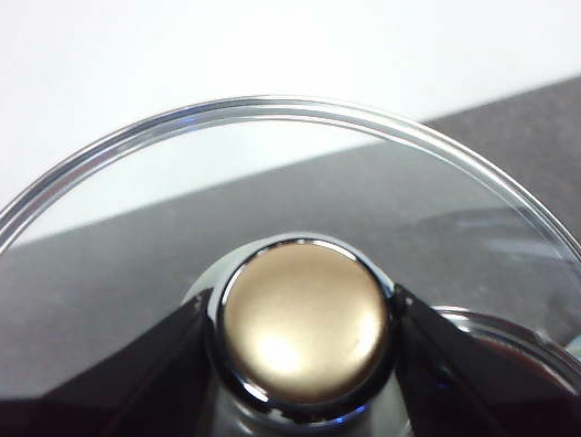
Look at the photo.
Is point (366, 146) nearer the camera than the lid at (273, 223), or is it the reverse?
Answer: It looks like the lid at (273, 223) is nearer.
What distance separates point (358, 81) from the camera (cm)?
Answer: The depth is 77.0 centimetres.
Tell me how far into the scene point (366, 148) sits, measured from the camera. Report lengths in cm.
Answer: Roughly 86.4 centimetres.
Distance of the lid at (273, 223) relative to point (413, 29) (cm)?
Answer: I get 36.0 centimetres.
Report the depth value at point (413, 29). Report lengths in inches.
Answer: I'd say 29.2 inches.
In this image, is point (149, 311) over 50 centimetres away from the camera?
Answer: yes
